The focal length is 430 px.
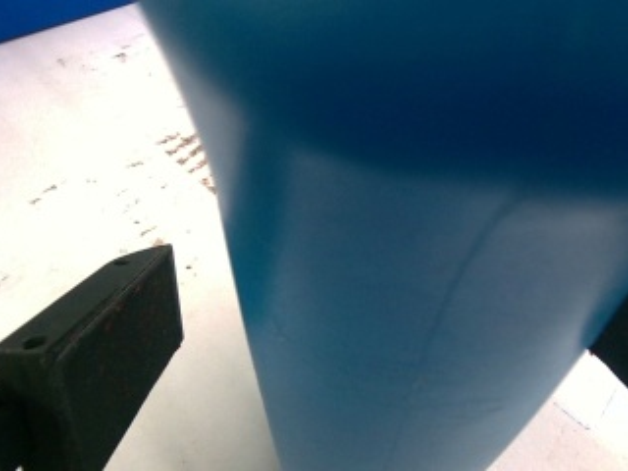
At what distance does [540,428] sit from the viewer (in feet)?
0.50

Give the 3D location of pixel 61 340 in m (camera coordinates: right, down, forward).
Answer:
(-0.036, 0.015, 0.063)

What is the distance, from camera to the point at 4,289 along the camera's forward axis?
196 mm

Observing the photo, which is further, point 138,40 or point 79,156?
point 138,40

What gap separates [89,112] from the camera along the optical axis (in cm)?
28.3

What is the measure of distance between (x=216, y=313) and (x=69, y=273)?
73mm

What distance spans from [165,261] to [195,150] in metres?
0.18

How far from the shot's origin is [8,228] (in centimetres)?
22.0

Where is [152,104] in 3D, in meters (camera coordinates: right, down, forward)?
(-0.106, -0.086, 0.288)

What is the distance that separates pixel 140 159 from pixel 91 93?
8.6 cm

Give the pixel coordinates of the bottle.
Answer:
[417, 244]

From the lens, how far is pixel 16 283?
0.20 metres

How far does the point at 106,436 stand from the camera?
0.07 metres

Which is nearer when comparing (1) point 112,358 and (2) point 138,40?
(1) point 112,358

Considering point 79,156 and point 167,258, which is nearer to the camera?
point 167,258

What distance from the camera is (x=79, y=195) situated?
0.23 metres

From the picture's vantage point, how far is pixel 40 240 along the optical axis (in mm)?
215

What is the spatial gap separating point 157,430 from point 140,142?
6.78 inches
